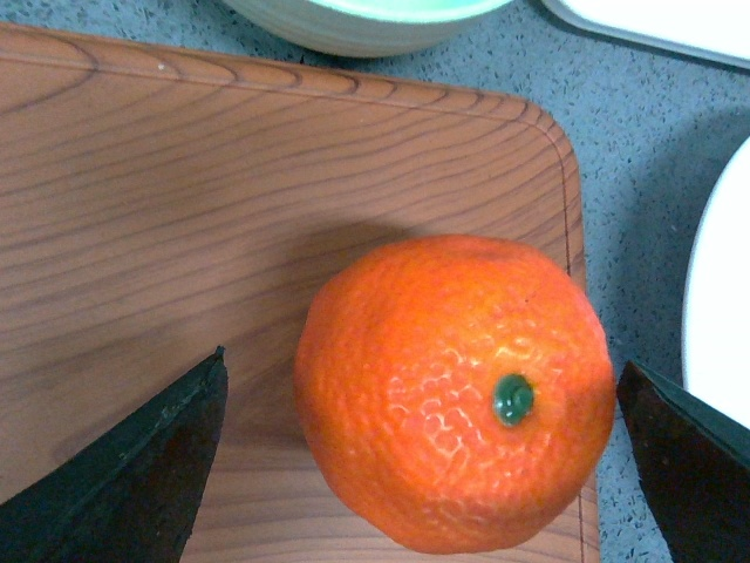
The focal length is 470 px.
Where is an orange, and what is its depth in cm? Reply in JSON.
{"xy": [438, 325], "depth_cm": 8.5}
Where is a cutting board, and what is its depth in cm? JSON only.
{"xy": [185, 190], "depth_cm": 13.8}
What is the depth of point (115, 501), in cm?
6.5
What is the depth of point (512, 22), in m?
0.191
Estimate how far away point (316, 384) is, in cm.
9.7
